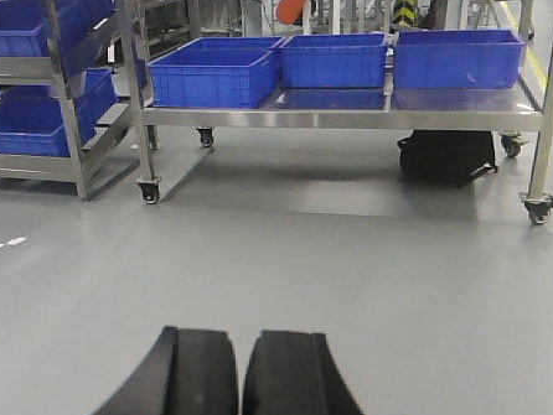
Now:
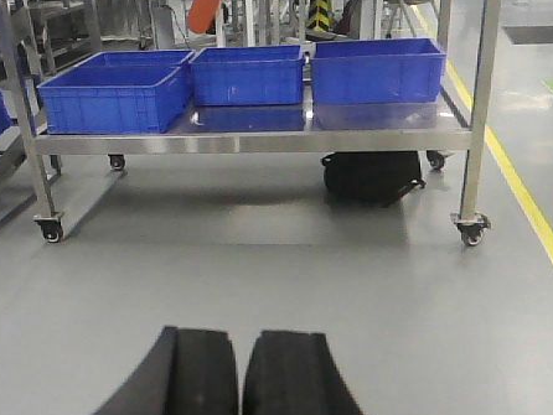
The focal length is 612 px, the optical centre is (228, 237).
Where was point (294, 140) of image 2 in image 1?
[371, 118]
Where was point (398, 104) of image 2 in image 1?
[476, 90]
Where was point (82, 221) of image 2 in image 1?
[176, 186]
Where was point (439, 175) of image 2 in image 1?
[513, 162]
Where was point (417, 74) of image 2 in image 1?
[495, 62]
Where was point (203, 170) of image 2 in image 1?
[286, 149]
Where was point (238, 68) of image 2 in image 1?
[324, 53]
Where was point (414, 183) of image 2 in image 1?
[487, 168]
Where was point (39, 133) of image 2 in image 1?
[145, 105]
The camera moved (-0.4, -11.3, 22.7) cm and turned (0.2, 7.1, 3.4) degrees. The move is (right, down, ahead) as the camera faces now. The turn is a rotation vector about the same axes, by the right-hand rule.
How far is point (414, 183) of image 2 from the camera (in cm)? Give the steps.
In image 1: (487, 168)
Lens distortion: small
Corrected for the turn = (487, 168) rotated by (-0.2, -7.1, -3.4) degrees = (397, 161)
Disparity in y = 161 - 183 = -22 px
Pixels from centre = 161 - 237 = -76 px
Depth = (focal length · move down - pixels from centre · move ahead) / disparity = (612 · (-11.3) - (-76) · 22.7) / (-22) = (-6915.6 - (-1725.2)) / (-22) = -5190.4 / (-22) = 235.9 cm
